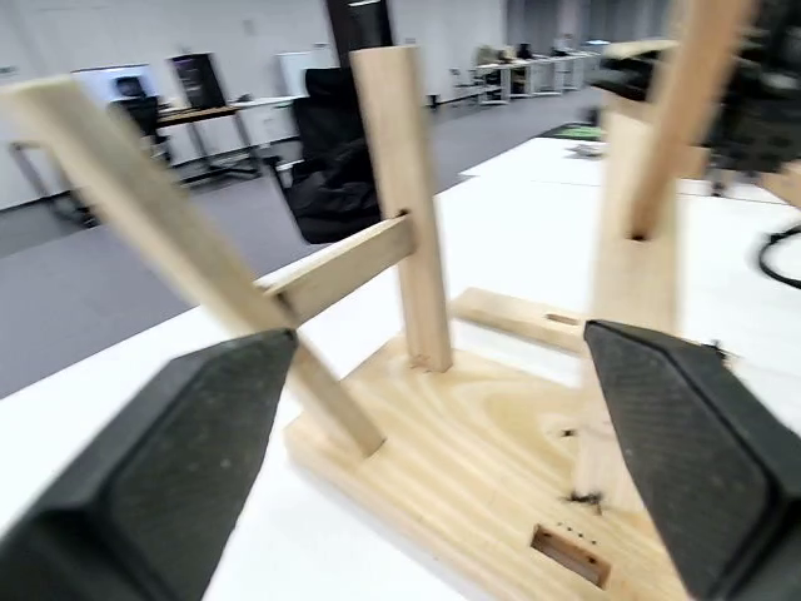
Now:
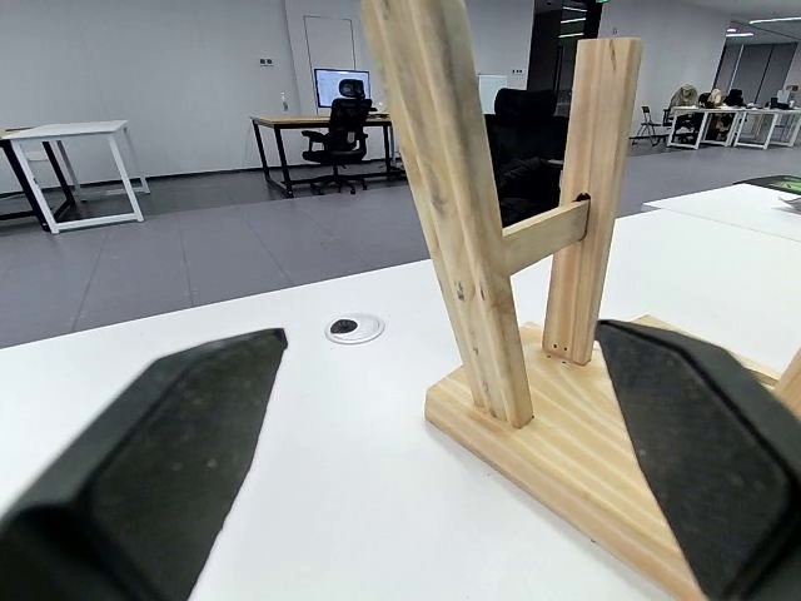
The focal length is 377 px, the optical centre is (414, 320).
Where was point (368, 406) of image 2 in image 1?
hidden
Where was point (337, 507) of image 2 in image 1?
hidden
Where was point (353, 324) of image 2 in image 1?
hidden
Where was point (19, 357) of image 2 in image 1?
out of view
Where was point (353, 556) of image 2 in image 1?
out of view
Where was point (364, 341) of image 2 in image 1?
hidden
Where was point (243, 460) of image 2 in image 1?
on the gripper
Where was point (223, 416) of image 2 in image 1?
on the gripper
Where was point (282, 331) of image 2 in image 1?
on the gripper
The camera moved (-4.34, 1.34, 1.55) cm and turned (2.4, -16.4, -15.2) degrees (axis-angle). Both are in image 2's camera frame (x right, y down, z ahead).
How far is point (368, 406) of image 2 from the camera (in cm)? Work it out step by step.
In image 1: hidden, so can't triangulate
Depth by eye ≈ 30.9 cm
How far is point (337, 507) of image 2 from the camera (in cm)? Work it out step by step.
In image 1: hidden, so can't triangulate
Depth by eye ≈ 23.5 cm
